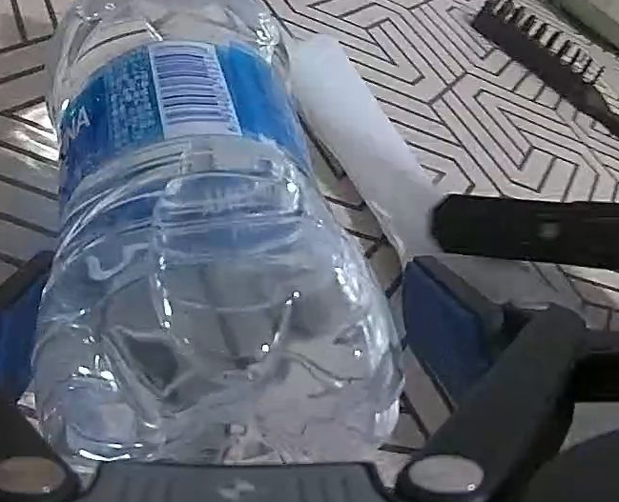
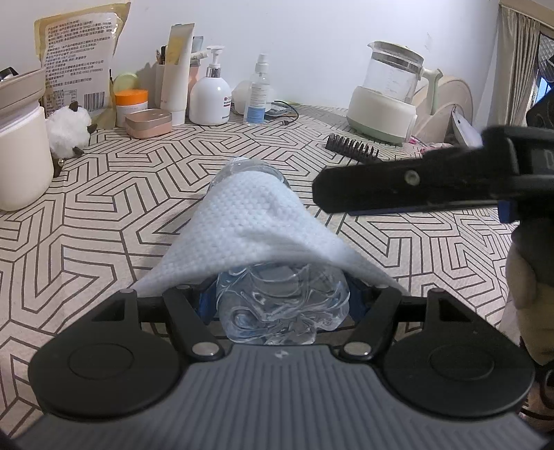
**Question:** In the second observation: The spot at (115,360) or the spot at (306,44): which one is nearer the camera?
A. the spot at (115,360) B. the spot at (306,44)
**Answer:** A.

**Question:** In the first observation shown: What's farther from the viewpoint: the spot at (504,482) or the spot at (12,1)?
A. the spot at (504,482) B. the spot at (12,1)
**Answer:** B.

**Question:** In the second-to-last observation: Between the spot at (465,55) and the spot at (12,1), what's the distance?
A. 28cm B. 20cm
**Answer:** A.

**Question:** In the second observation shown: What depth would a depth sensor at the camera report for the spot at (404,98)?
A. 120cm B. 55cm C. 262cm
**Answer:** B.

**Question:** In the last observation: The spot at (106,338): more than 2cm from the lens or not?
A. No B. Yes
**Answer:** B.

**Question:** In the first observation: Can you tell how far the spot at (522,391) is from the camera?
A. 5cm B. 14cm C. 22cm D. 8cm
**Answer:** D.

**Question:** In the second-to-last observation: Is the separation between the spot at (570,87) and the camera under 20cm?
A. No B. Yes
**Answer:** A.

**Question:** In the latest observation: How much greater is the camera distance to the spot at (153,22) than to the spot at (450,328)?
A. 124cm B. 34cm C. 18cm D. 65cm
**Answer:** B.

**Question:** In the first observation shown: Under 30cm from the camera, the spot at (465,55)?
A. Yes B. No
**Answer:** B.

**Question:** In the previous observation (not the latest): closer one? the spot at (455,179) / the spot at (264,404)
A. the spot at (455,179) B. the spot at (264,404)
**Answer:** B.

